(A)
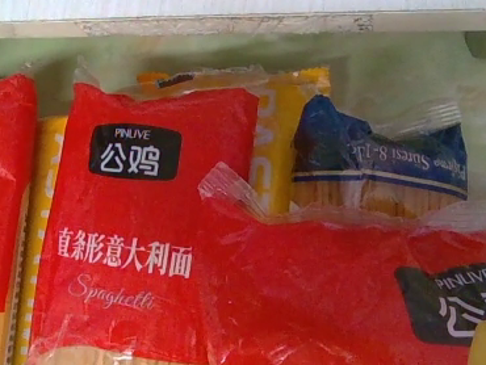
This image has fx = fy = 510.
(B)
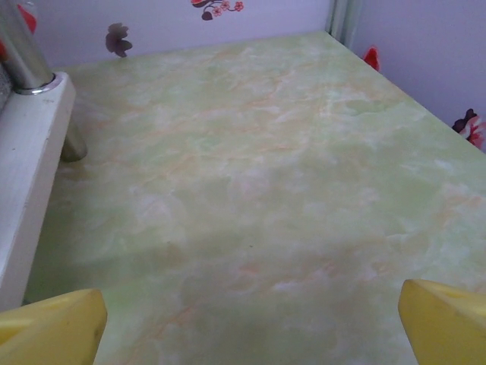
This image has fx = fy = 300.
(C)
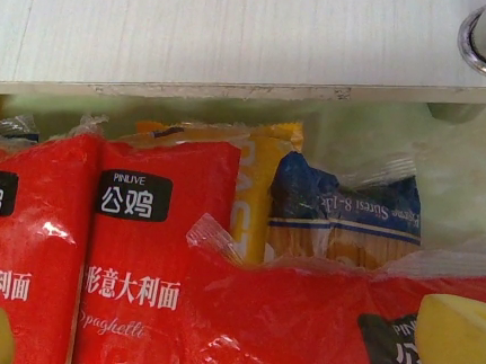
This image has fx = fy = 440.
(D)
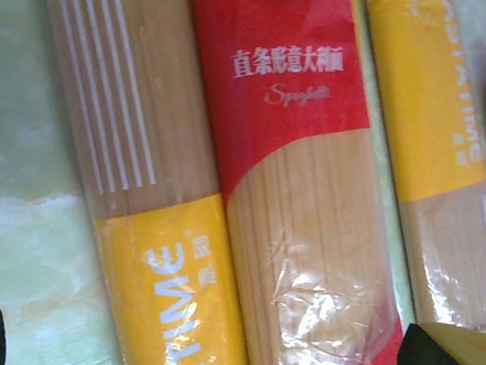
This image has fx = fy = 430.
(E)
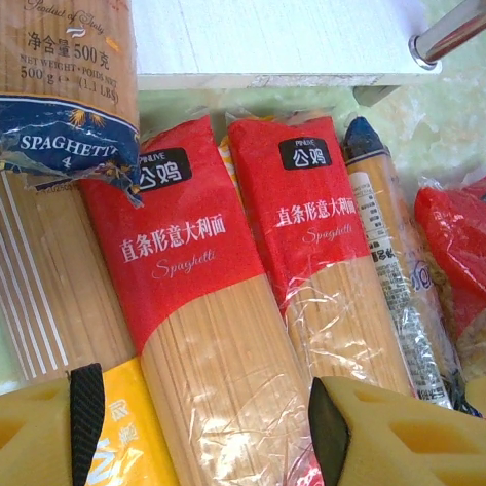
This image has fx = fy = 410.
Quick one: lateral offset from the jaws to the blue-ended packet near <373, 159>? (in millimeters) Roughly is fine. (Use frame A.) 55 millimetres right
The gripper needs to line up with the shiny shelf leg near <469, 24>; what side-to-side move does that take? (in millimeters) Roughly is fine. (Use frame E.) 188 millimetres right
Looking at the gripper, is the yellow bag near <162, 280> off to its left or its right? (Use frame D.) Left
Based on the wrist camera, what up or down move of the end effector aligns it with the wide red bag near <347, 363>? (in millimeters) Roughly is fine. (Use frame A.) 37 millimetres down
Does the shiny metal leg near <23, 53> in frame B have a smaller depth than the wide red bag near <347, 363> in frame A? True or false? False
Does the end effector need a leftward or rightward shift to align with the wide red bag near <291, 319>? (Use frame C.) Right
